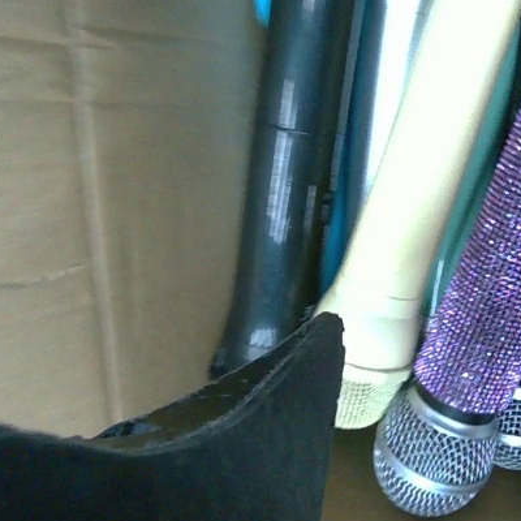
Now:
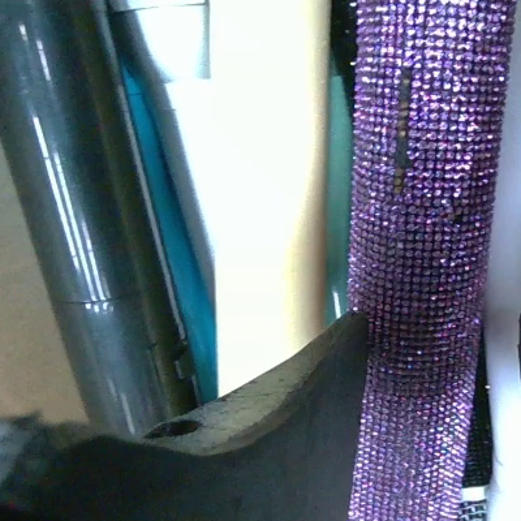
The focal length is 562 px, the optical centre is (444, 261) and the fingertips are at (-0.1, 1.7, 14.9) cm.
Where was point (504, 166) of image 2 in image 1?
out of view
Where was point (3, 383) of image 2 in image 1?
[184, 185]
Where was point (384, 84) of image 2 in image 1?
out of view
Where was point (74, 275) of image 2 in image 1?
[280, 102]
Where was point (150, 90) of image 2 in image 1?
out of view
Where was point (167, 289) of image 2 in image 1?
[337, 142]
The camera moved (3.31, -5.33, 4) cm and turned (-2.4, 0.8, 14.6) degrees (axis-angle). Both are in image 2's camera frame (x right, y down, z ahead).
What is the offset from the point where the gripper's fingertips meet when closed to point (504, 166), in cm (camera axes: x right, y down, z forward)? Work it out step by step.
In image 1: out of view, so can't triangulate
Depth ~ 15.8 cm
Right of the camera = (x - centre x) * depth / focal length = (504 - 444) * 15.8 / 562 = 1.7 cm
Down from the camera = (y - centre y) * depth / focal length = (166 - 261) * 15.8 / 562 = -2.7 cm
Offset = (right, down, depth) - fingertips = (1.7, -2.7, 15.8) - (-0.1, 1.7, 14.9) = (1.8, -4.4, 0.9) cm
Is that point where the fingertips would close? no
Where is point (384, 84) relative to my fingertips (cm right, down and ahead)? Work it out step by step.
In image 1: out of view, so can't triangulate
Depth ~ 13.3 cm
Right of the camera = (x - centre x) * depth / focal length = (384 - 444) * 13.3 / 562 = -1.4 cm
Down from the camera = (y - centre y) * depth / focal length = (84 - 261) * 13.3 / 562 = -4.2 cm
Offset = (right, down, depth) - fingertips = (-1.4, -4.2, 13.3) - (-0.1, 1.7, 14.9) = (-1.3, -5.9, -1.6) cm
Is that point where the fingertips would close? no
